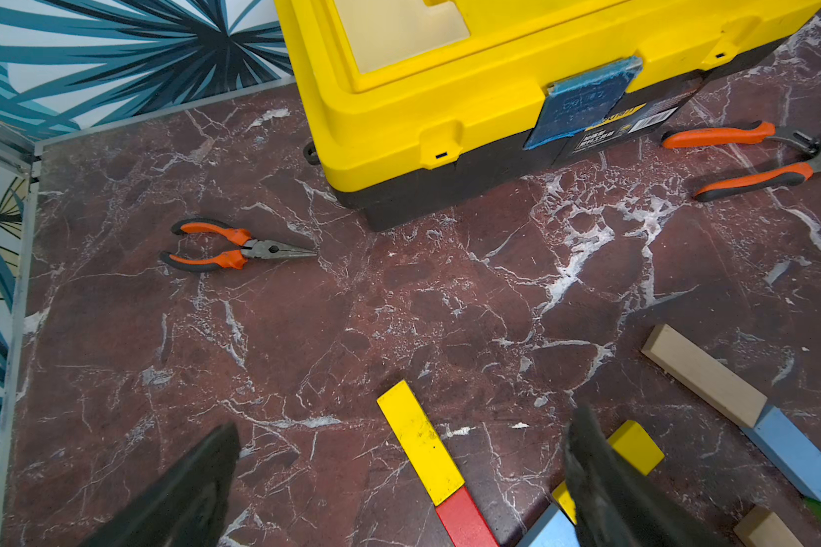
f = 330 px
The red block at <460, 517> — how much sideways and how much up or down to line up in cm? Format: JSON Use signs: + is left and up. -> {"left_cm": -4.9, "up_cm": -21.0}
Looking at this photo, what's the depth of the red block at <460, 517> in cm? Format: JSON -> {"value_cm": 26.4}
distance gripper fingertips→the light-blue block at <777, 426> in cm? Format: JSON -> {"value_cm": 36.5}
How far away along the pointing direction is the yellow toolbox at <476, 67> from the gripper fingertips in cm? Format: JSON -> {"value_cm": 14.4}
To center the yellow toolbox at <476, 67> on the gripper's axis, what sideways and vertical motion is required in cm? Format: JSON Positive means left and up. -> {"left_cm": -4.3, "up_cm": 8.8}
